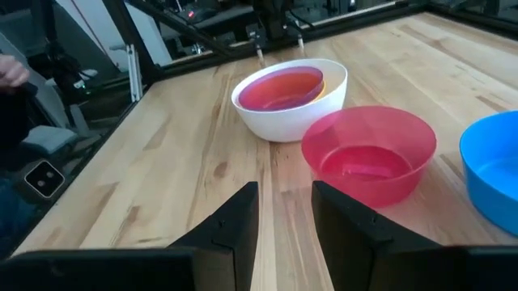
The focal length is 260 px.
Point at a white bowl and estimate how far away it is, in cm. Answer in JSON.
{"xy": [281, 125], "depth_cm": 31.5}
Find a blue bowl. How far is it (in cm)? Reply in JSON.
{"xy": [490, 137], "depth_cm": 23.0}
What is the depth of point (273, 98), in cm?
41.0
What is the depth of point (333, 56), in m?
0.559
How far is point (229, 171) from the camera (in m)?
0.329
